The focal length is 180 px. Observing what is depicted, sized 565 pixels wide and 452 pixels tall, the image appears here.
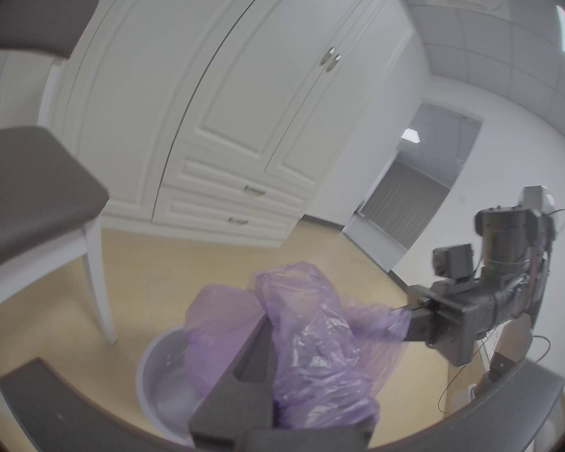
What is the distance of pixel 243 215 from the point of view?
882 millimetres

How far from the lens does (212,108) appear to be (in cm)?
52.0

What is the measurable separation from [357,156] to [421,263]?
1493 mm

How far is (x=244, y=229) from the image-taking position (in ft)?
3.115

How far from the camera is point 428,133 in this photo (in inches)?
122.60

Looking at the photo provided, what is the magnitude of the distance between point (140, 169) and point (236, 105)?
0.419 meters

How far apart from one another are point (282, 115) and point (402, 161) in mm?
6831

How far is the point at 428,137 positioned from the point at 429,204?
2.607m

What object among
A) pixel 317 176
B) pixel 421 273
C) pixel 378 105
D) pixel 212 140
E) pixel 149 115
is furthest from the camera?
pixel 421 273

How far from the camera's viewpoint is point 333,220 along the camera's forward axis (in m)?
2.415

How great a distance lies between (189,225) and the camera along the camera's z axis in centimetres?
76.1

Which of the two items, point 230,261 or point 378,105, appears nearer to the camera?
point 230,261

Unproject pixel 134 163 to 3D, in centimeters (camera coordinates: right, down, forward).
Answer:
(-51.7, -21.9, 48.5)

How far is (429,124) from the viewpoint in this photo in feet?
9.185

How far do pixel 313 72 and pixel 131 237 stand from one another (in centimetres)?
104.0

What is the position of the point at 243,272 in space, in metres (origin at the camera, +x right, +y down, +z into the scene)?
(-0.187, 0.227, 0.831)

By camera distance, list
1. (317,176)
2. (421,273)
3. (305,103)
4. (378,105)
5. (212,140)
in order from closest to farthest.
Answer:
(212,140) → (305,103) → (317,176) → (378,105) → (421,273)

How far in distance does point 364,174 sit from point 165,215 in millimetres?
2256

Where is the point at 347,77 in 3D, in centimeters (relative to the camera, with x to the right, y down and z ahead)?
(31.5, -71.4, 66.7)

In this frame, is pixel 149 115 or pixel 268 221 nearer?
pixel 149 115

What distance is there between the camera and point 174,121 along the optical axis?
0.480 meters

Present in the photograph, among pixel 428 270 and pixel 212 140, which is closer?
pixel 212 140

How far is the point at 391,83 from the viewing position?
4.630 feet
